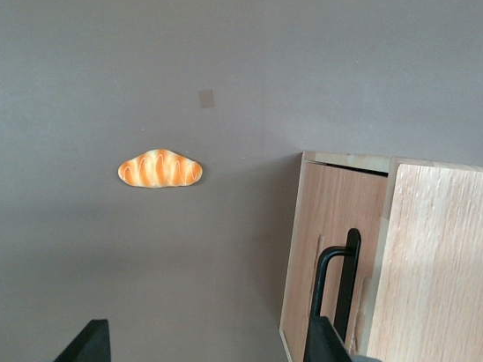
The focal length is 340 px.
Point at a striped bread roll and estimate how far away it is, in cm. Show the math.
Position in the image: (161, 168)
Edge pixels: (118, 170), (201, 166)
Size in the image = sqrt((201 - 118)^2 + (170 - 166)^2) = 83 px
Physical size ≈ 13.5 cm
Distance = focal length * physical size / size in the image = 340 * 13.5 / 83 = 55.3 cm
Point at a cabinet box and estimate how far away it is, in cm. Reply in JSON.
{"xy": [451, 273], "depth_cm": 28.5}
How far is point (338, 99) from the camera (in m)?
0.584
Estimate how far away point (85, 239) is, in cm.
60.3
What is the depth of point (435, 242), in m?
0.281
